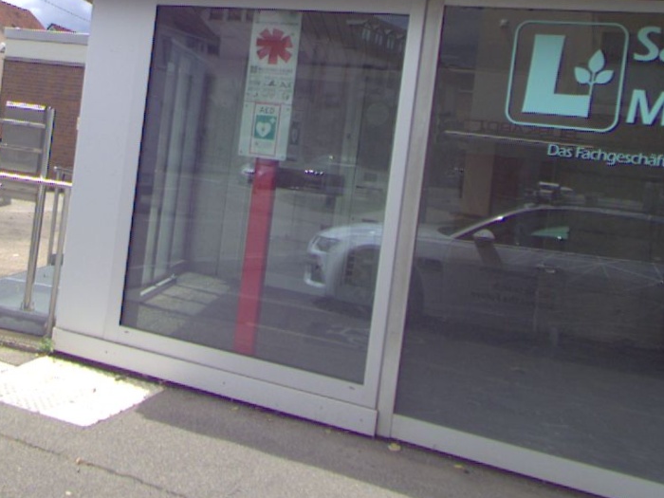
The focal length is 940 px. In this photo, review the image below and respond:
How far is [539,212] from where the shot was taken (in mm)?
15285

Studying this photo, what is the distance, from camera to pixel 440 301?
10615mm

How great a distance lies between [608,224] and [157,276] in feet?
16.6

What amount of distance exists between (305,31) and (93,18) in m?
1.36

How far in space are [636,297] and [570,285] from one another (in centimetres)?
54

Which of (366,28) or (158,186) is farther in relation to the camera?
(158,186)

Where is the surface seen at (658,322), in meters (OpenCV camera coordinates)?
(2.76, 0.59, 9.15)

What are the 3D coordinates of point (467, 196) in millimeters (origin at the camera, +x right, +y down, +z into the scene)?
(1992, -807, 15303)

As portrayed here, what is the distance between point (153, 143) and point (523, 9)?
7.20 ft

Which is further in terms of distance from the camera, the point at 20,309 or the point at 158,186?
the point at 20,309

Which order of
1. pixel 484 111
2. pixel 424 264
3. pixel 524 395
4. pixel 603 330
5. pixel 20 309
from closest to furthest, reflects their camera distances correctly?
1. pixel 424 264
2. pixel 524 395
3. pixel 20 309
4. pixel 603 330
5. pixel 484 111

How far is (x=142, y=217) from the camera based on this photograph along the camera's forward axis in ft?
18.5

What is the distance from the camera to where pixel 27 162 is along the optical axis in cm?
628

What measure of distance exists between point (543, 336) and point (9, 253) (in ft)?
19.0

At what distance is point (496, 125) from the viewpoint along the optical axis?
49.9 ft

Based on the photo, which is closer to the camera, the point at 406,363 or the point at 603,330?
the point at 406,363

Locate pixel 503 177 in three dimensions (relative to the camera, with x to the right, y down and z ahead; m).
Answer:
(2.51, -1.07, 15.25)

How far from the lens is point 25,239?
12.1 m

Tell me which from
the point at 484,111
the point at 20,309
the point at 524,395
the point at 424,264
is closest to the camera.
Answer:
the point at 424,264

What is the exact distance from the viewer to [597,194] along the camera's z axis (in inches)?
358

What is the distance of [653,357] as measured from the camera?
898cm

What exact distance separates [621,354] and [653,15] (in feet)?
15.3

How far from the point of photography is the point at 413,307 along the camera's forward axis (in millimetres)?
5164
